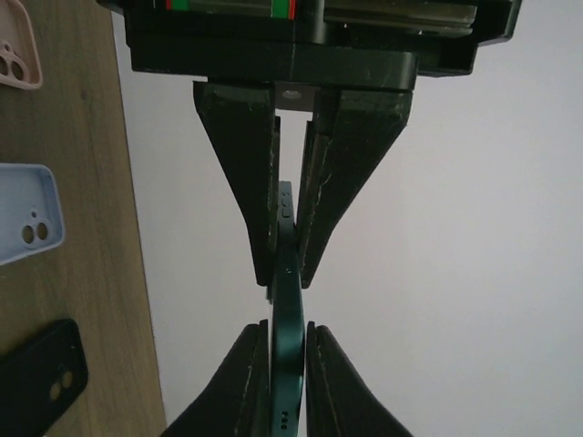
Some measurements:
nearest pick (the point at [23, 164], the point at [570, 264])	the point at [23, 164]
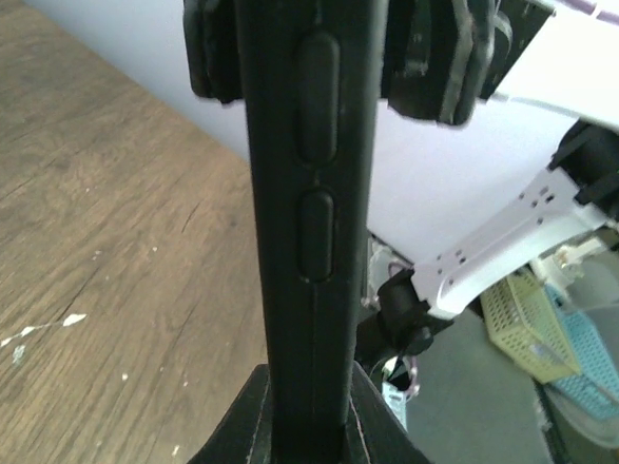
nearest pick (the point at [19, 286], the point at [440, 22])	the point at [440, 22]
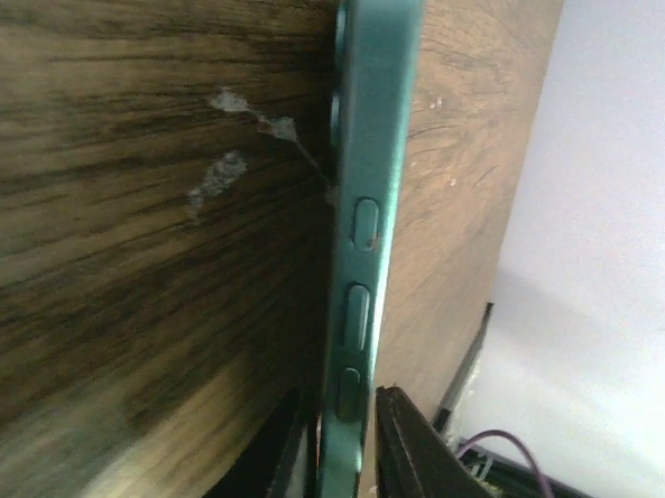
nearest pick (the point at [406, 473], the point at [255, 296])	the point at [406, 473]
